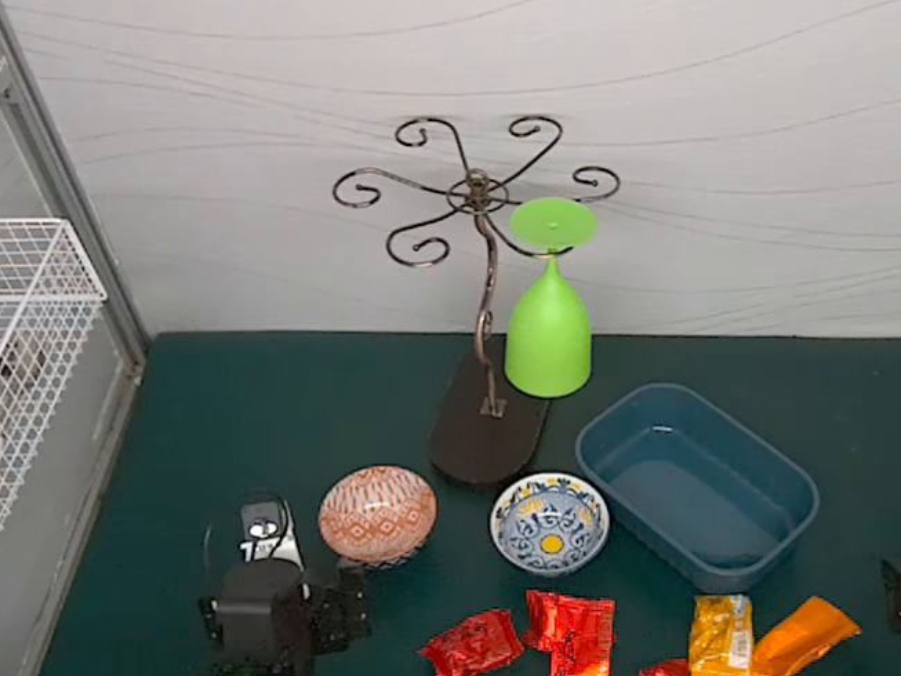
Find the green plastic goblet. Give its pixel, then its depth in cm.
(547, 345), 92.6 cm
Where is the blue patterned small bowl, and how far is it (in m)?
(541, 520), 1.065 m
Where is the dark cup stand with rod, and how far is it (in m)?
(486, 433), 1.138 m
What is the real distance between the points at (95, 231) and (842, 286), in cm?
85.7
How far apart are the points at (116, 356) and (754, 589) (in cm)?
82.3
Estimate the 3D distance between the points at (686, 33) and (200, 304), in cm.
65.9
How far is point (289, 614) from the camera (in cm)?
75.3
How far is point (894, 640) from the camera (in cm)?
91.2
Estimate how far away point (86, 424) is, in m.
1.193
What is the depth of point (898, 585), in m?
0.890
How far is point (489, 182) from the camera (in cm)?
91.8
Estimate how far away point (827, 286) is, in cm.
120.3
